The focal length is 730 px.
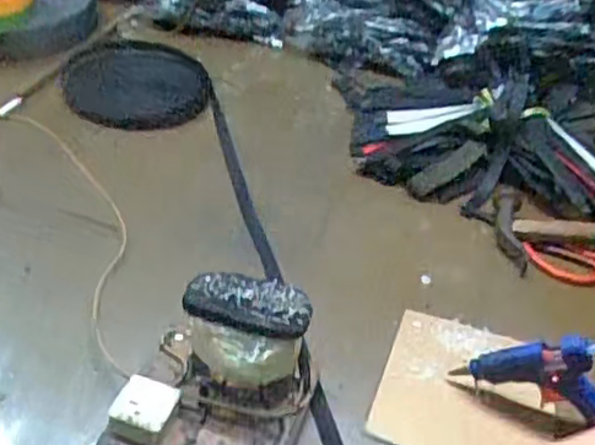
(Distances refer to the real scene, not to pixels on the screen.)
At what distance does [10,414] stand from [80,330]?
111 mm

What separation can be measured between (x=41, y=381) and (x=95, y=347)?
0.06m

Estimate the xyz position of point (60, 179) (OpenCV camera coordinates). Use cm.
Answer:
(-26.8, -4.9, 81.3)

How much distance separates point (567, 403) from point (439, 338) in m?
0.13

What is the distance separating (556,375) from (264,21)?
73.6 centimetres

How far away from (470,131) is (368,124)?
0.447ft

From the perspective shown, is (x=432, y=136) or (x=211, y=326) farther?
(x=432, y=136)

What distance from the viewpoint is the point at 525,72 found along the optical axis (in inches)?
39.62

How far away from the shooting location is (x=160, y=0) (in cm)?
112.4

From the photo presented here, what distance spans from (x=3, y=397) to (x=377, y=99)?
65.0 centimetres

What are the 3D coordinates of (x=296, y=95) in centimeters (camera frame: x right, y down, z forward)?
(-0.3, -18.9, 109.9)

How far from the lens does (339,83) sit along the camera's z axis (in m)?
1.11

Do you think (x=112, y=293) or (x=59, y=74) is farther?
(x=59, y=74)

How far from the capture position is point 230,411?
59.7cm

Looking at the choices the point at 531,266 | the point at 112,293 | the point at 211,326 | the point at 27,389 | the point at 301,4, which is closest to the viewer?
the point at 211,326

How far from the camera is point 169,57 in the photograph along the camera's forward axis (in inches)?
42.73

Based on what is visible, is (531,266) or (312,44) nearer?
(531,266)

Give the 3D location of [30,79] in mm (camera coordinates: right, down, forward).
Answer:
(-359, -193, 968)

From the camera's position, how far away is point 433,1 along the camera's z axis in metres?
1.08

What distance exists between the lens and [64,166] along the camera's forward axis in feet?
2.68

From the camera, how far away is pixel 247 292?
57.6 centimetres

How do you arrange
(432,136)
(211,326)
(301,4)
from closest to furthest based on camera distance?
1. (211,326)
2. (432,136)
3. (301,4)

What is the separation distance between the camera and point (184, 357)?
637 mm
